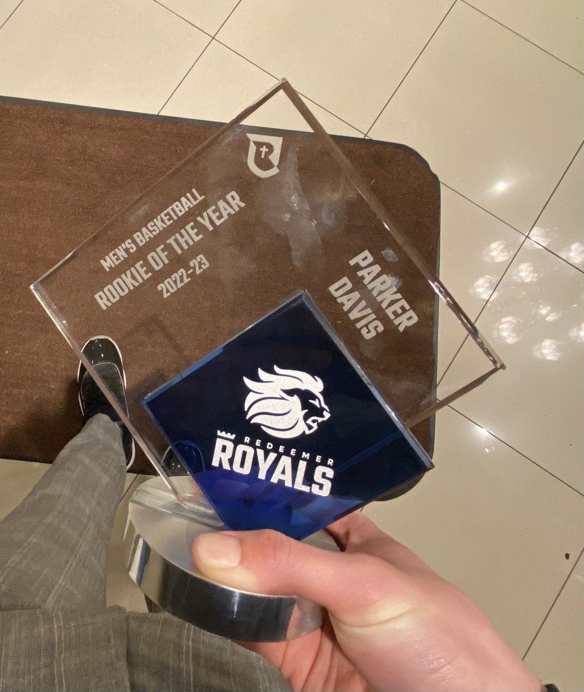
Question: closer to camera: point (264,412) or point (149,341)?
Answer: Point (264,412).

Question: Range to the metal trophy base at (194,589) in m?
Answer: Roughly 0.238 m.

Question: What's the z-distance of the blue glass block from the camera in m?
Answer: Roughly 0.268 m.

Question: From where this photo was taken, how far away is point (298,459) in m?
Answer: Roughly 0.267 m.

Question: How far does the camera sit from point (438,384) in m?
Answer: Roughly 0.294 m.

